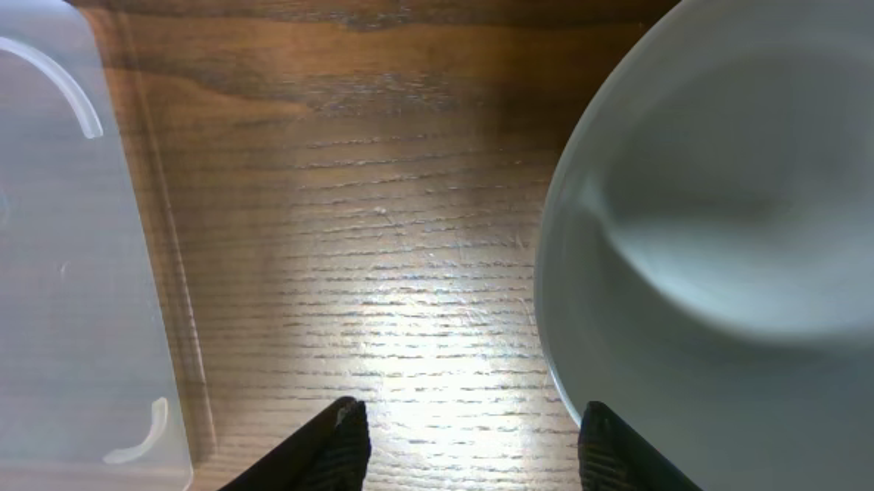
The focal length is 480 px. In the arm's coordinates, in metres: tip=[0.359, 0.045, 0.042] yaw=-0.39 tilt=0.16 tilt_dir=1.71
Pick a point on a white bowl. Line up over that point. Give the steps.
White bowl: at (742, 255)
Spot straight below the gripper: (482, 326)
Error right in the image ≈ 0.071 m
Error up in the image ≈ 0.026 m
Image right, in the arm's axes = (cos(yaw), sin(yaw)) = (cos(-0.39), sin(-0.39)) = (0.925, -0.380)
Image up, in the arm's axes = (-sin(yaw), cos(yaw)) = (0.380, 0.925)
Move = error right · image right + error up · image up = 0.071 · (0.925, -0.380) + 0.026 · (0.380, 0.925) = (0.076, -0.003) m
Target = tip + move = (0.359, 0.045) + (0.076, -0.003) = (0.435, 0.042) m
Length of the move = √(0.076² + (-0.003)²) = 0.076 m
Already lined up (within 0.02 m)? 0.076 ≥ 0.02, so no
